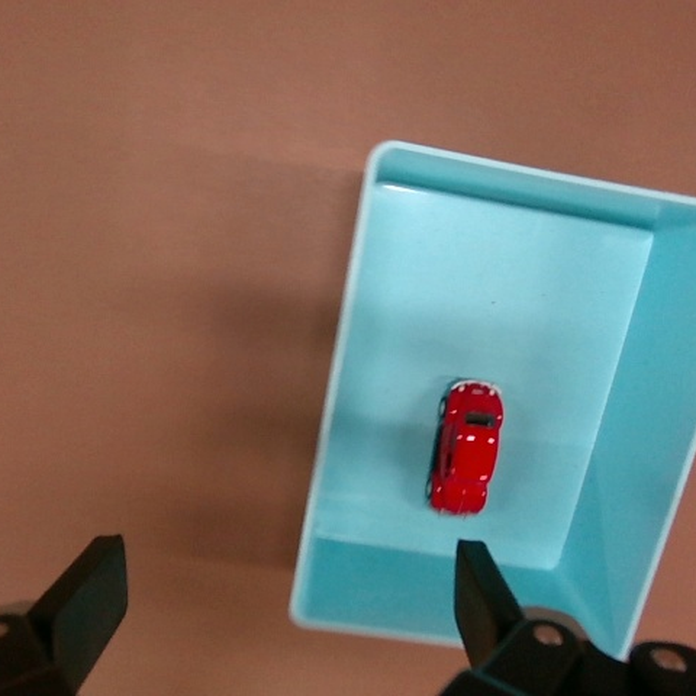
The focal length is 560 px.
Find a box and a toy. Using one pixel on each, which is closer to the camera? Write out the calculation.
Box: pixel (677, 437), depth ≈ 37.2 cm
Toy: pixel (467, 448), depth ≈ 42.4 cm
Depths: 37.2 < 42.4
Closer to the camera: box
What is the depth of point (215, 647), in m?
0.49
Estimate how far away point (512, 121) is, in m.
0.41
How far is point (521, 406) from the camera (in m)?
0.46
